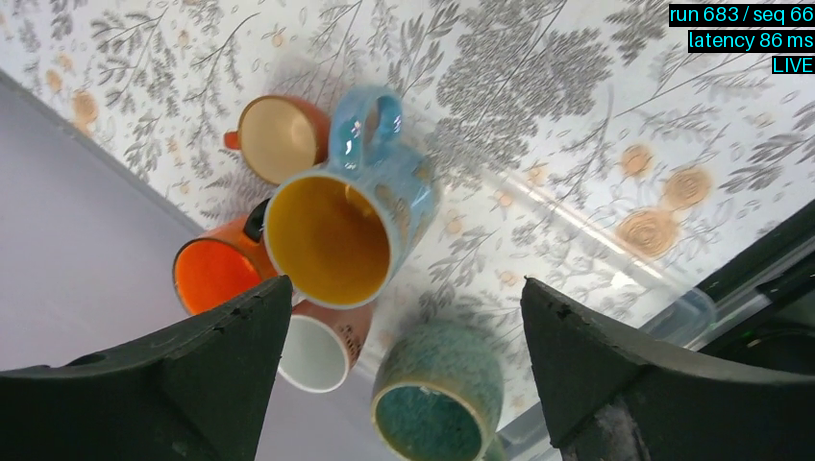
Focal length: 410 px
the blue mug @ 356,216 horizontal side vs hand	left
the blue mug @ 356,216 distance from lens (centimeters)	34.1
